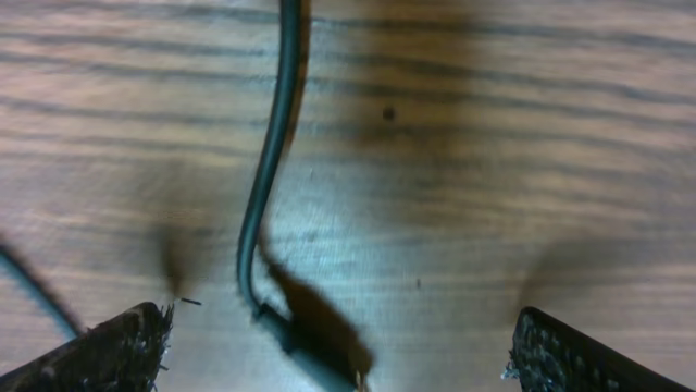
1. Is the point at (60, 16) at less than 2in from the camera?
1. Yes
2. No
2
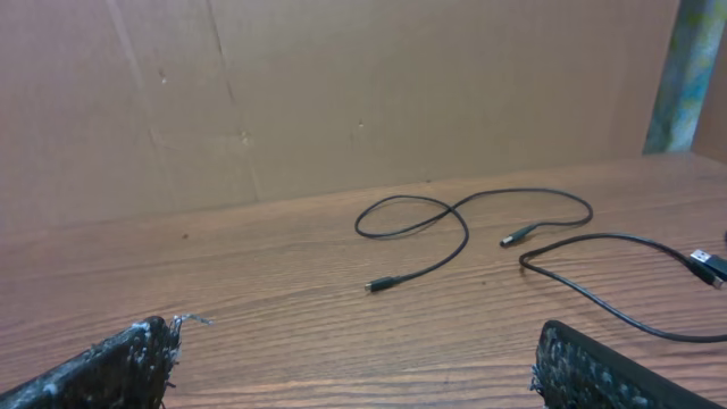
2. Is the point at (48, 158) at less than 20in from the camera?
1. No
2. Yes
1
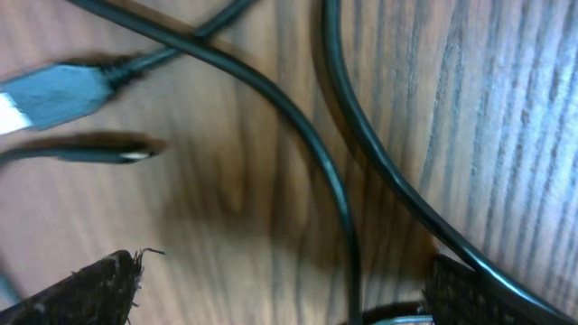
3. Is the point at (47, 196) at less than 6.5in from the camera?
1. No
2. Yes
2
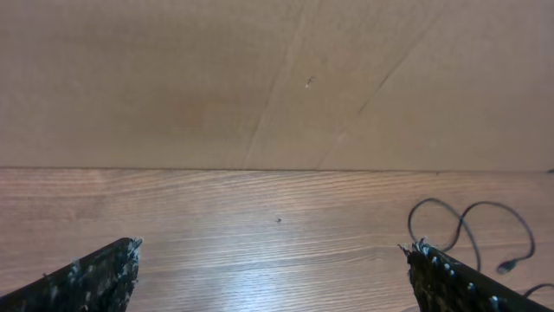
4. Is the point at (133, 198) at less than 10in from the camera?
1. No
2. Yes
1
